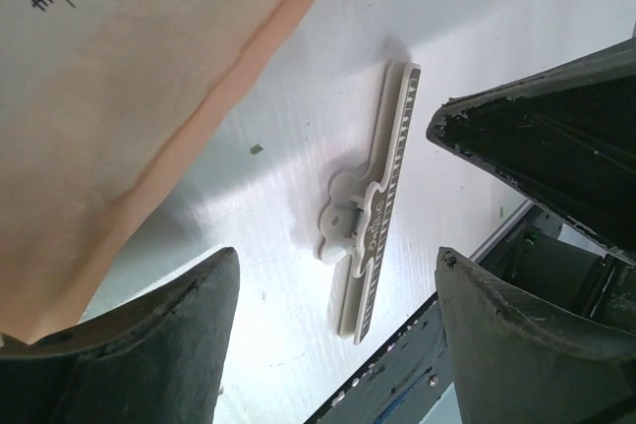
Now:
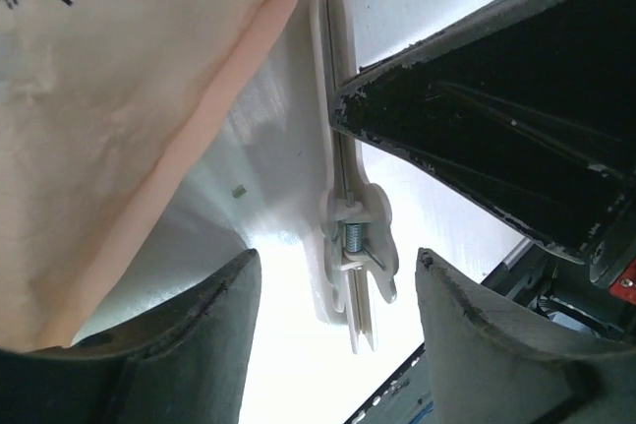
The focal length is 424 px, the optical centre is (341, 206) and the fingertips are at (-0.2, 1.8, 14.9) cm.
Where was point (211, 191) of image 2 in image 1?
[234, 143]
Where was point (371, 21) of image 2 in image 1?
[371, 17]
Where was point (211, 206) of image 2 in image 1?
[230, 158]
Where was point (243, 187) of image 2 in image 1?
[260, 146]
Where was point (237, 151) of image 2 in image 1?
[260, 111]
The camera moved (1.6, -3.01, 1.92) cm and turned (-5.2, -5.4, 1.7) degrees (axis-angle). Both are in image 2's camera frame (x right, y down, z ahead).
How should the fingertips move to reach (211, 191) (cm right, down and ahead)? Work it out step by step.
In image 1: (234, 143)
Lens distortion: small
Without the rotation = (234, 143) rotated by (5.2, 5.4, -1.7) degrees = (272, 107)
Parallax in y = 107 - 191 = -84 px
Pixels from centre = 107 - 206 = -99 px
Depth = (focal length * move down - pixels from centre * move ahead) / parallax = (424 * (-3.01) - (-99) * 1.92) / (-84) = (-1276.24 - (-190.08)) / (-84) = -1086.16 / (-84) = 12.9 cm
Right of the camera = (x - centre x) * depth / focal length = (211 - 341) * 12.9 / 424 = -4.0 cm
Down from the camera = (y - centre y) * depth / focal length = (191 - 206) * 12.9 / 424 = -0.5 cm
From the fingertips = (right, down, depth) - fingertips = (-4.0, -0.5, 12.9) - (-0.2, 1.8, 14.9) = (-3.8, -2.3, -2.0) cm
Would the fingertips close on that exact spot? no
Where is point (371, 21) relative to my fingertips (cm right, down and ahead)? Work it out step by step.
In image 1: (371, 17)
Lens distortion: small
Without the rotation = (371, 17) rotated by (5.2, 5.4, -1.7) degrees = (407, -35)
Parallax in y = -35 - 21 = -56 px
Pixels from centre = -35 - 206 = -241 px
Depth = (focal length * move down - pixels from centre * move ahead) / parallax = (424 * (-3.01) - (-241) * 1.92) / (-56) = (-1276.24 - (-462.72)) / (-56) = -813.52 / (-56) = 14.5 cm
Right of the camera = (x - centre x) * depth / focal length = (371 - 341) * 14.5 / 424 = 1.0 cm
Down from the camera = (y - centre y) * depth / focal length = (21 - 206) * 14.5 / 424 = -6.3 cm
From the fingertips = (right, down, depth) - fingertips = (1.0, -6.3, 14.5) - (-0.2, 1.8, 14.9) = (1.2, -8.1, -0.4) cm
Would the fingertips close on that exact spot? no
